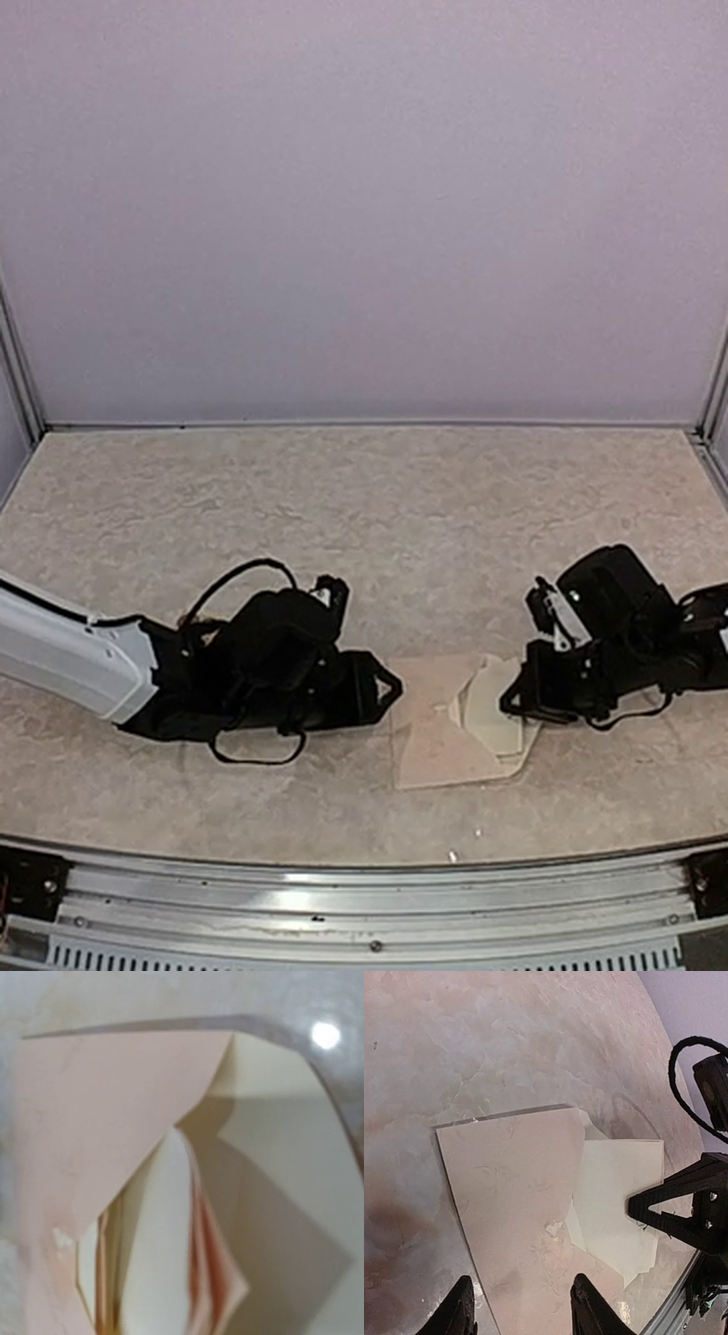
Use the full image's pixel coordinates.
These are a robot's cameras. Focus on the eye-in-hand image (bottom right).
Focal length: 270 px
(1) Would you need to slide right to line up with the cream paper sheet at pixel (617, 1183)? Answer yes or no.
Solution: yes
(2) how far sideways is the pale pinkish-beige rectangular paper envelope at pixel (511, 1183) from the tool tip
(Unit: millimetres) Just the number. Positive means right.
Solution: -6
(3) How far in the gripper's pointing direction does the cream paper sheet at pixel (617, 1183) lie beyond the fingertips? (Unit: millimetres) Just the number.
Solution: 94
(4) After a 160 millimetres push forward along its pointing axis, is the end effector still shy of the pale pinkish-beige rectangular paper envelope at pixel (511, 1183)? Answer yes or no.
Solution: no
